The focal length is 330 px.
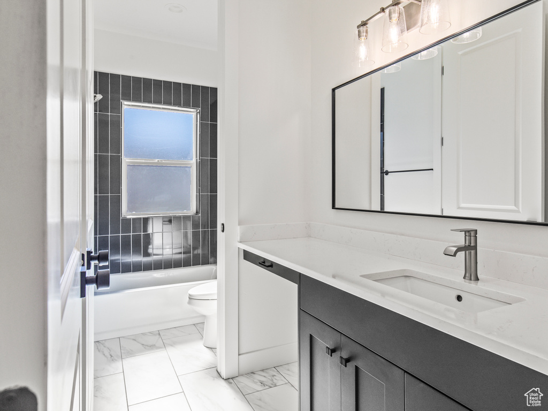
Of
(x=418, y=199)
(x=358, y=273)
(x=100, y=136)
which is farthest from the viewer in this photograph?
(x=100, y=136)

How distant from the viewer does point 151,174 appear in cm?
352

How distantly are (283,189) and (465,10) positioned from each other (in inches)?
53.4

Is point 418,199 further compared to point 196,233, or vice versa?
point 196,233

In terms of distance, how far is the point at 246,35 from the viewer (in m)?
2.11

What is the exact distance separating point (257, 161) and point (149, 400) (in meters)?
1.54

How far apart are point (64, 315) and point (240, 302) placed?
1.83 meters

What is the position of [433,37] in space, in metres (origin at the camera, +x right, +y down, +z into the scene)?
(0.70, -0.74, 1.45)

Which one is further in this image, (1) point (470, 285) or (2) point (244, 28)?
(2) point (244, 28)

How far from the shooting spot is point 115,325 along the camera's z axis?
8.89ft

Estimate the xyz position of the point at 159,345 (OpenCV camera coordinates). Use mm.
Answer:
(-889, 1093, 2559)

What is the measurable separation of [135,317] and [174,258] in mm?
875

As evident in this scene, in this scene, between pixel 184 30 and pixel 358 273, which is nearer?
pixel 358 273

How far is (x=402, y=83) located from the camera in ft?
5.22

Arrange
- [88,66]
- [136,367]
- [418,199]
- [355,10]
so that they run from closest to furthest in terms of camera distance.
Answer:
[88,66] < [418,199] < [355,10] < [136,367]

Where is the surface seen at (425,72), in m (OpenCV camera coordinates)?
(0.67, -0.59, 1.47)

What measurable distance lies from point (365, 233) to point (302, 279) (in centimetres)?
58

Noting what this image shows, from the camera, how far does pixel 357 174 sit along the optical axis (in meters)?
1.90

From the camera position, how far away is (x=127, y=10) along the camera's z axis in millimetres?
2871

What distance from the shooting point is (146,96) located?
11.2ft

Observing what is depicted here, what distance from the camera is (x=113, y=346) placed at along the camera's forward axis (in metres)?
2.55

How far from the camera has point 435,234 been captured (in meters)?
1.45

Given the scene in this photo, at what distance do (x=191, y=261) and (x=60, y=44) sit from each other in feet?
11.5
